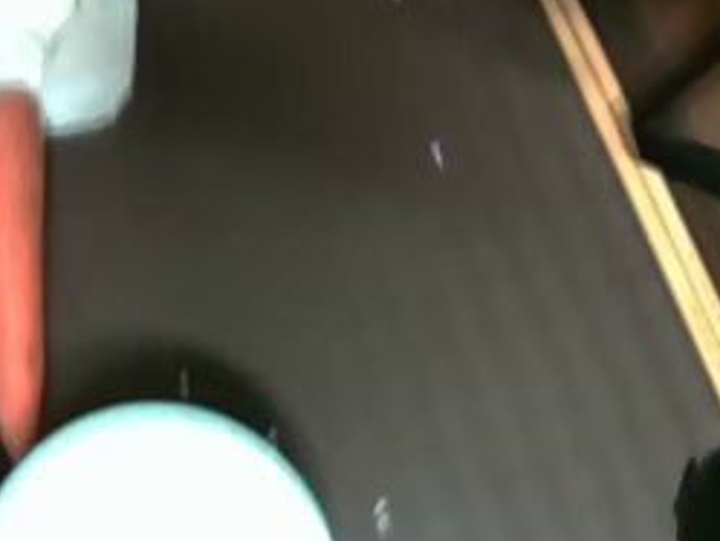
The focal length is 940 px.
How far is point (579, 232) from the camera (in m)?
0.364
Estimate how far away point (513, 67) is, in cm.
38.5
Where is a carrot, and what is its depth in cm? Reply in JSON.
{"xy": [4, 128], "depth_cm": 36.2}
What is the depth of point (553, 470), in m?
0.339
